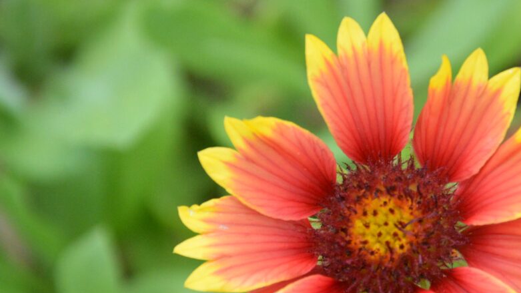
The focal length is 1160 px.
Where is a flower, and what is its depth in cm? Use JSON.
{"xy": [385, 233], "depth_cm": 20.6}
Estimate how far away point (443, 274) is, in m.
0.201
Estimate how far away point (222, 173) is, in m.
0.191
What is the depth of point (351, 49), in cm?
19.4
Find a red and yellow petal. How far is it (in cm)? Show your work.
Pixel: (363, 89)
Edges: (347, 18), (379, 159)
Apparent span = √((379 - 347)² + (159 - 18)²) = 145 px
Actual span ≈ 2.4 cm
Distance from the camera = focal length × actual span / apparent span = 1160 × 2.4 / 145 = 19.2 cm
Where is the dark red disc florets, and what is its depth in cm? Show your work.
Pixel: (387, 229)
Edges: (320, 262), (451, 199)
Apparent span = √((451 - 320)² + (262 - 199)²) = 145 px
Actual span ≈ 2.6 cm
Distance from the camera = focal length × actual span / apparent span = 1160 × 2.6 / 145 = 20.8 cm
